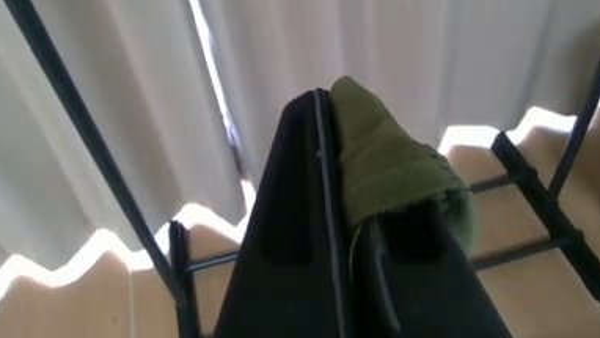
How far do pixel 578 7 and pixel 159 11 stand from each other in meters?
0.784

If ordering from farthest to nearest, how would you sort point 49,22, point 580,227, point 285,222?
point 580,227, point 49,22, point 285,222

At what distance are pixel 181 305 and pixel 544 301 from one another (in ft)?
2.160

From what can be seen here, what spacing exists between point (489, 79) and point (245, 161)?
1.738 feet

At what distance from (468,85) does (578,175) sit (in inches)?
11.88

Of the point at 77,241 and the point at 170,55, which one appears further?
the point at 77,241

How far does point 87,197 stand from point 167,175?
157 millimetres

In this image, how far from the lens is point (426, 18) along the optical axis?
0.866 m

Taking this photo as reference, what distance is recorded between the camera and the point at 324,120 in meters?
0.113

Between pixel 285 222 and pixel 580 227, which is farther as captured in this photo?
pixel 580 227

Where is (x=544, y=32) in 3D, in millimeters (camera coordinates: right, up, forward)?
(463, 262, 976)

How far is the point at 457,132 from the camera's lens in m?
1.186

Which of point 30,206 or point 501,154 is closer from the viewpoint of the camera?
point 30,206

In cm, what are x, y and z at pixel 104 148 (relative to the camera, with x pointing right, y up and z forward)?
(-24.7, 2.7, 64.7)

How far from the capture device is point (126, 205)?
73.3 cm

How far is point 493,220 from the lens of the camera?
1.070 meters

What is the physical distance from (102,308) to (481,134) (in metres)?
0.894

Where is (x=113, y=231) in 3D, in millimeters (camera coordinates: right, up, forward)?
(-392, -129, 1093)

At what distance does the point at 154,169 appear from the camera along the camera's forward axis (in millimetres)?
1012

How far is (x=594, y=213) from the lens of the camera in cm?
104.7

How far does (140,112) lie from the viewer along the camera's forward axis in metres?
0.909

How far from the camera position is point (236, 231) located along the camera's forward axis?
1.112m

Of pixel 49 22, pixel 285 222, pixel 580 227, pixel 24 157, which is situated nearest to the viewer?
pixel 285 222
